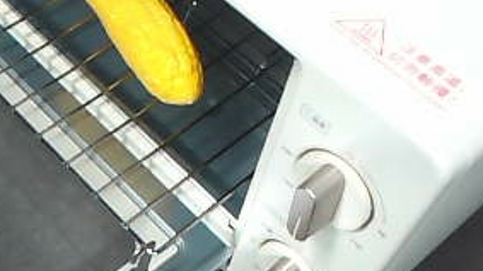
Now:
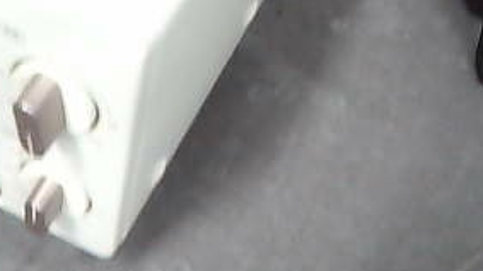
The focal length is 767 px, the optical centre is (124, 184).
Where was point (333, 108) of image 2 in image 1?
out of view
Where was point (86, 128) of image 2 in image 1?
[352, 227]
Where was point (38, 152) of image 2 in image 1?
[302, 235]
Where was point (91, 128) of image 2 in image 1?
[357, 229]
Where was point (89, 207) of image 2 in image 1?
out of view
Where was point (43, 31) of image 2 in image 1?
[352, 130]
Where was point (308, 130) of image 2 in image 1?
out of view
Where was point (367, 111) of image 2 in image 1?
out of view
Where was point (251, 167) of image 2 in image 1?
out of view
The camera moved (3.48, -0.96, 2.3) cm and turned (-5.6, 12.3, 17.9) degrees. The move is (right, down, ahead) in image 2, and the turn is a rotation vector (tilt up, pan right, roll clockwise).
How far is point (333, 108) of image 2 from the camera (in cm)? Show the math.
In image 1: out of view, so can't triangulate
Depth by eye ≈ 48.1 cm
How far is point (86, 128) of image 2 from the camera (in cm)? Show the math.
In image 1: (352, 227)
Lens distortion: small
With the camera's turn undone = (352, 227) rotated by (5.6, -12.3, -17.9) degrees = (175, 108)
Parallax in x = 175 - 86 = 89 px
Pixels from centre = 175 - 124 = 51 px
Depth = (focal length × move right - pixels from centre × move ahead) / parallax = (767 × 3.48 - 51 × 2.3) / 89 = (2669.16 - 117.3) / 89 = 2551.86 / 89 = 28.7 cm
